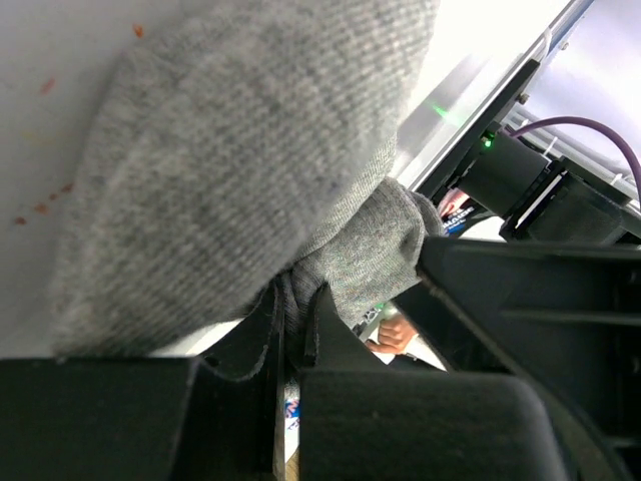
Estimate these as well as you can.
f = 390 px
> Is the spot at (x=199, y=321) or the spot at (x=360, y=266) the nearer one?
the spot at (x=199, y=321)
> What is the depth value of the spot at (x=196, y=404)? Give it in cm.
3.6 cm
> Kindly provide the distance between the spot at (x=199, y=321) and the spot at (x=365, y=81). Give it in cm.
6.1 cm
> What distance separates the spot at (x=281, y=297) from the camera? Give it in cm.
12.3 cm
